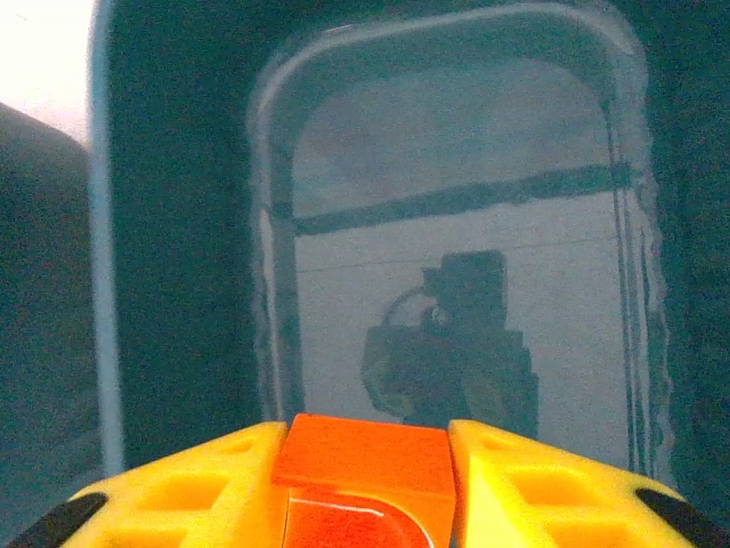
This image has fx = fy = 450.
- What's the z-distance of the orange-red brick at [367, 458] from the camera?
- Around 8.2 cm.
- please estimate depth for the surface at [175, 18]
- 12.5 cm, roughly.
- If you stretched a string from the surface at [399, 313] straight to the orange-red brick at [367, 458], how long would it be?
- Approximately 8.1 cm.
